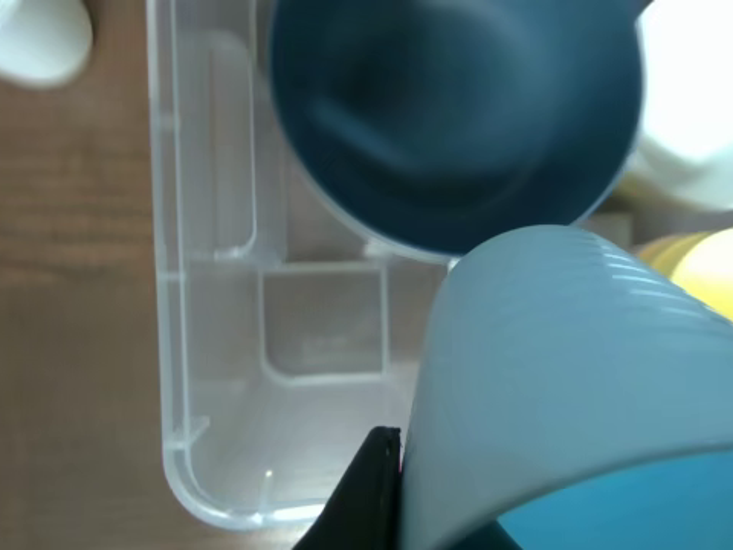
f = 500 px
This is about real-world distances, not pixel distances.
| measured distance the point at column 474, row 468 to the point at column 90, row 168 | 296 mm |
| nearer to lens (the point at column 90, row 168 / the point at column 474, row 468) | the point at column 474, row 468 |
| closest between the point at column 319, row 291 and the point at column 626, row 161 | the point at column 626, row 161 |
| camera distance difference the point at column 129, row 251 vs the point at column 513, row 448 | 232 mm |
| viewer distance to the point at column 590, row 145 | 235 mm |
